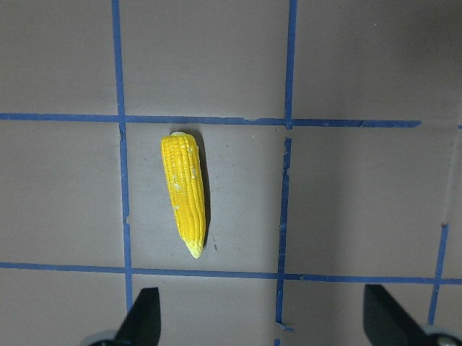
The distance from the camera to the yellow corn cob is 440 mm.
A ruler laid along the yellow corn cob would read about 184 mm.
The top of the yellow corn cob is 48 mm above the floor.
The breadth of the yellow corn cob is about 46 mm.
